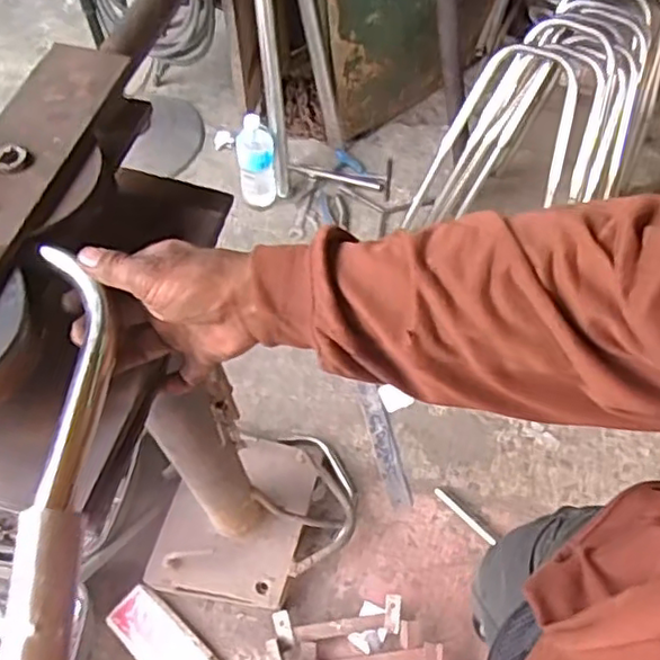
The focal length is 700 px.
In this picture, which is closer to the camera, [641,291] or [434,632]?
[641,291]

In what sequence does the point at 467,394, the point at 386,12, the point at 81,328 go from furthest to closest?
1. the point at 386,12
2. the point at 81,328
3. the point at 467,394

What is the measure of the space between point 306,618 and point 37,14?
1839 millimetres

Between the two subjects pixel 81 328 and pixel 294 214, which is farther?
pixel 294 214

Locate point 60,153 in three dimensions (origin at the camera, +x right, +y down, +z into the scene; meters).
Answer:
(-0.185, -0.121, 0.494)

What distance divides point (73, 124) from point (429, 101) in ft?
5.173

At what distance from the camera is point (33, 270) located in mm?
462

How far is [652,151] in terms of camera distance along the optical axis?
190.0cm

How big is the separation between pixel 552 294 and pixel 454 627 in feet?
3.469

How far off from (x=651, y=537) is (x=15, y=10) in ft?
7.382

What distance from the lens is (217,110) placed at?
6.212ft

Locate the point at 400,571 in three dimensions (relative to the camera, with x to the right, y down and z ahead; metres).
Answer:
(0.133, 0.456, 1.297)

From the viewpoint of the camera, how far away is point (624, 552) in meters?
0.470

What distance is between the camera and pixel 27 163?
0.488m

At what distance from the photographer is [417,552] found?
1319 mm

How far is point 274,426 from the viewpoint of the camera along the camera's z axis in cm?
141.5

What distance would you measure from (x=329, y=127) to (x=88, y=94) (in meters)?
1.374

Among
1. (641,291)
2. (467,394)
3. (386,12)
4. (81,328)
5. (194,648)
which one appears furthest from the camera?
(386,12)

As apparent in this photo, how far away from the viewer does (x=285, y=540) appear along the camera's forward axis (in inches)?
49.70

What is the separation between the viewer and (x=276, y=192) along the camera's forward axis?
1729 millimetres

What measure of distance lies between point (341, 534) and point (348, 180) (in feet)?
2.920

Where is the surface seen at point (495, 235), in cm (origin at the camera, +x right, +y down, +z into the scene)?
(8.8, -5.0, 37.0)

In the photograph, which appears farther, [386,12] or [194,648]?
[386,12]
